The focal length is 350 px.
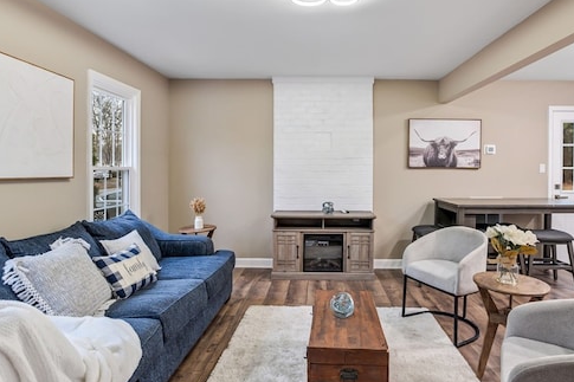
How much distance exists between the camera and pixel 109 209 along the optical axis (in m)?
3.74

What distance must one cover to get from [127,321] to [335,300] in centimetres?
119

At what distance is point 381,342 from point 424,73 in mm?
3480

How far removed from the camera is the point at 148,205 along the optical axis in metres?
4.34

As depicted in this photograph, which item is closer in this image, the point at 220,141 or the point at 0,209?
the point at 0,209

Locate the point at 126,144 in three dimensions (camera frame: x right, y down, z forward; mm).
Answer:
(-1723, -511, 3947)

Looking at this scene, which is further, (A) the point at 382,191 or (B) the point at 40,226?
(A) the point at 382,191

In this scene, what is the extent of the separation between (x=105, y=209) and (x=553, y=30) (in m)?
4.10

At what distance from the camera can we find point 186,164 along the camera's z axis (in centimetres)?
485

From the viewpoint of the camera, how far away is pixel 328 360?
1.74m

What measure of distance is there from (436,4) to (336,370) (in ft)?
7.88

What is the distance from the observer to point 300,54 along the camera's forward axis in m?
3.59

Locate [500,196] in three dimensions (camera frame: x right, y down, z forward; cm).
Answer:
(288, 8, 446)

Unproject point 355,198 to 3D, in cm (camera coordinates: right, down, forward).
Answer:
(92, 9, 457)

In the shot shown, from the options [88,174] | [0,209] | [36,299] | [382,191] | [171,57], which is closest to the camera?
[36,299]

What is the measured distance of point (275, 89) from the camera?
15.0 ft

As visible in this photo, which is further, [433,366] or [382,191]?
[382,191]

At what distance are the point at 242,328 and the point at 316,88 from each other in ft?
9.87

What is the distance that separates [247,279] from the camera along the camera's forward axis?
4.31 m

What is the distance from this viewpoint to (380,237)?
15.1 ft

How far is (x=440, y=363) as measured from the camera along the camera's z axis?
2.31m

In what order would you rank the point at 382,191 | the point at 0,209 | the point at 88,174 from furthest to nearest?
the point at 382,191 > the point at 88,174 > the point at 0,209

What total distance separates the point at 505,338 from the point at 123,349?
1908 millimetres
